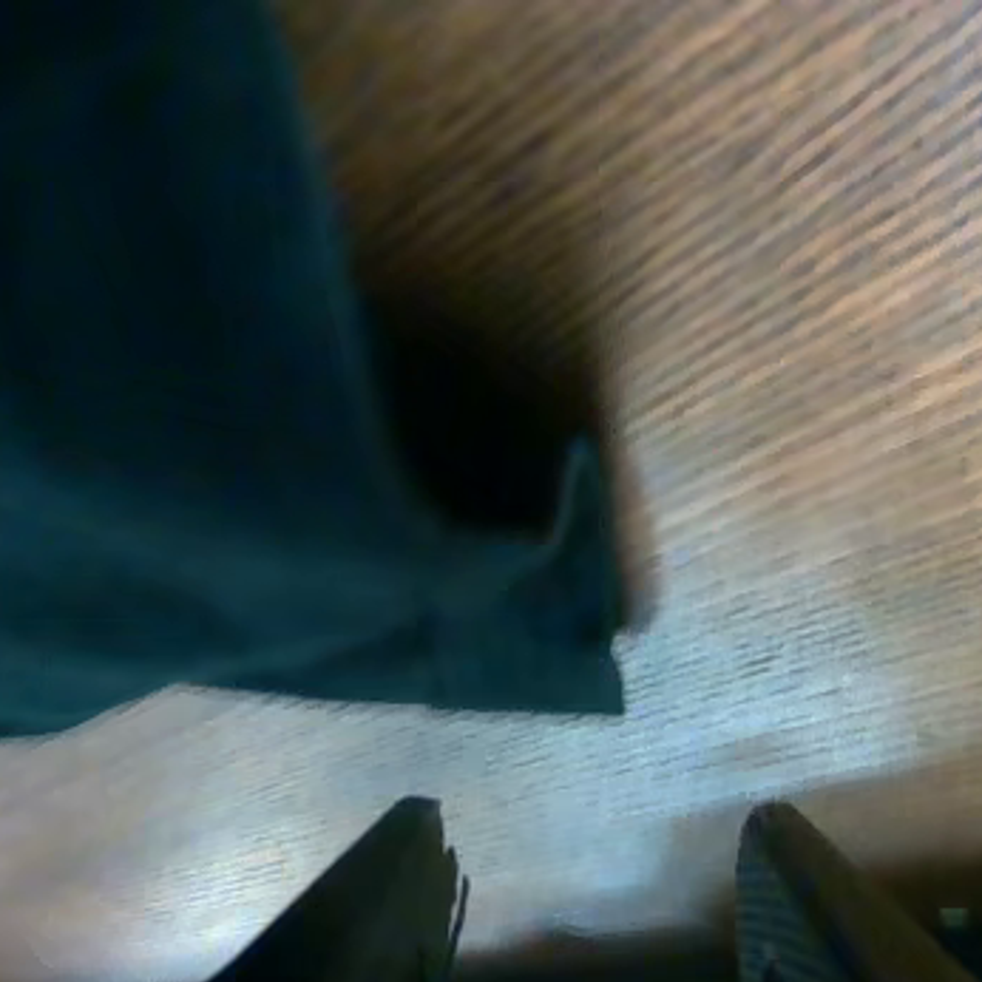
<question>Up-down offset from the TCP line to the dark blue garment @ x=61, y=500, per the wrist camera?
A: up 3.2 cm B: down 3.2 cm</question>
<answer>A: up 3.2 cm</answer>
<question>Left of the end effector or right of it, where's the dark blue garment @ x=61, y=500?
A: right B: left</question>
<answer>B: left</answer>
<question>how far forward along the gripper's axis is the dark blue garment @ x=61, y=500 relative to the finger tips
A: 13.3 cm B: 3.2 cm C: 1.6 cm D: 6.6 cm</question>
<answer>C: 1.6 cm</answer>
